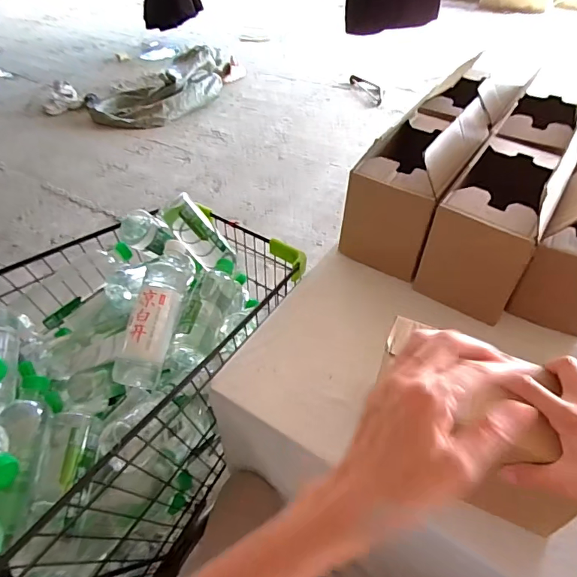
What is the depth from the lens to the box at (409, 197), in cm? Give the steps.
Opposite edges: (476, 55), (408, 281)
Actual span across the view: about 37.7 cm
Apparent span = sqrt((476 - 408)^2 + (281 - 55)^2) = 236 px
Focal length: about 450 px
Depth = focal length * actual span / apparent span = 450 * 37.7 / 236 = 71.9 cm
